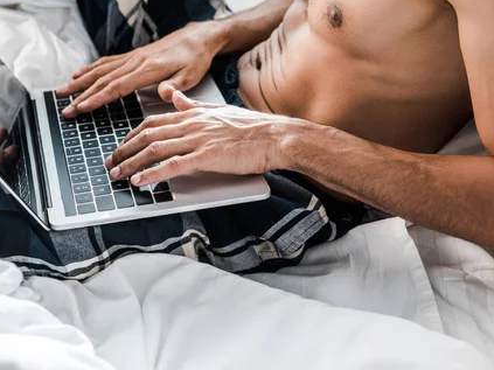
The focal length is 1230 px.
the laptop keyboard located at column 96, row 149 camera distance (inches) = 48.2
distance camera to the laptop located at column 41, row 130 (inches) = 49.3
